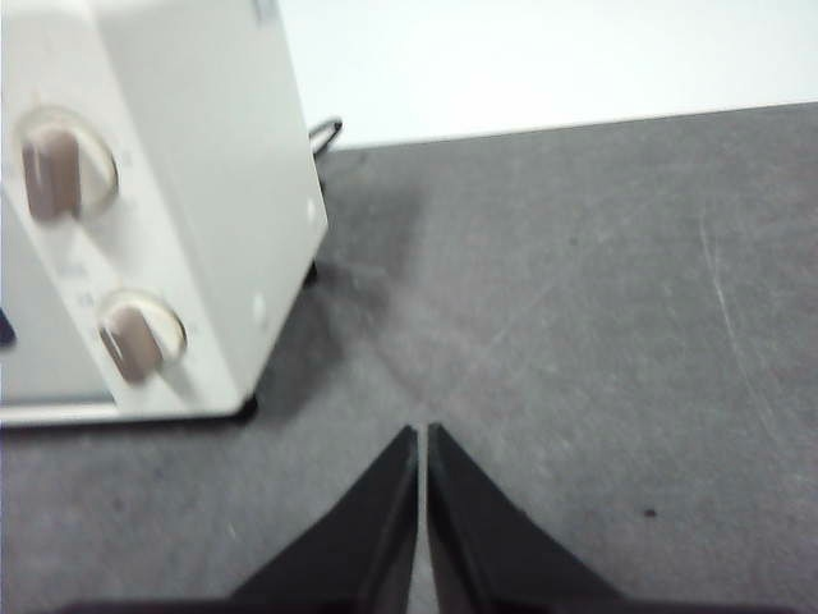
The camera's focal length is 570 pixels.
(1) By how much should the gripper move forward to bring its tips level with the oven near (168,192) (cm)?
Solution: About 12.3 centimetres.
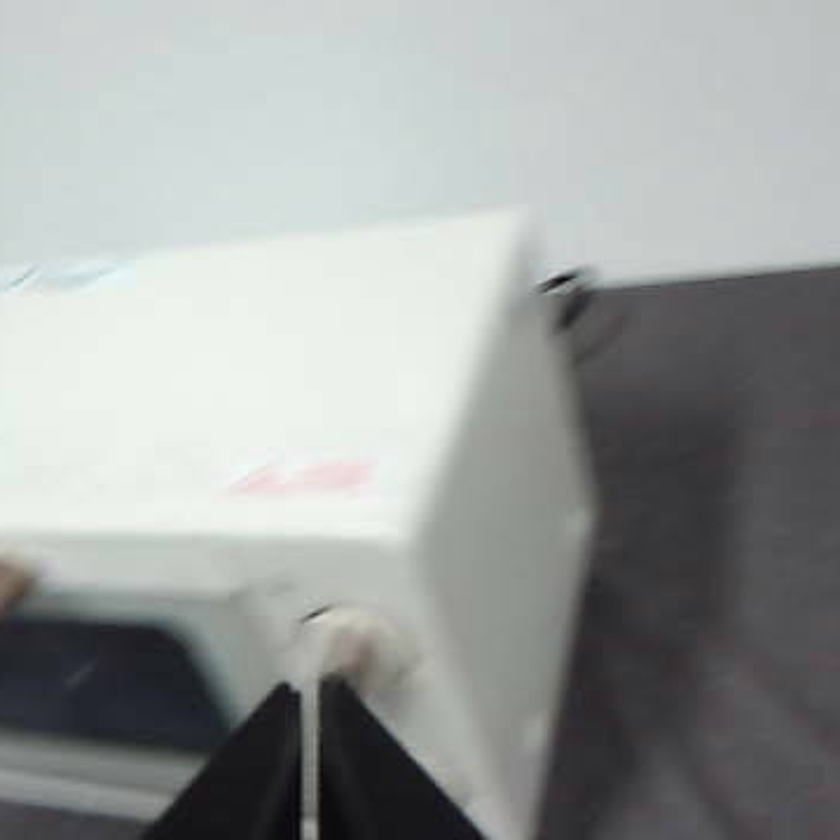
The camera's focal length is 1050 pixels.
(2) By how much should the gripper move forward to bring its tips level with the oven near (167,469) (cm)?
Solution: About 23.3 centimetres.
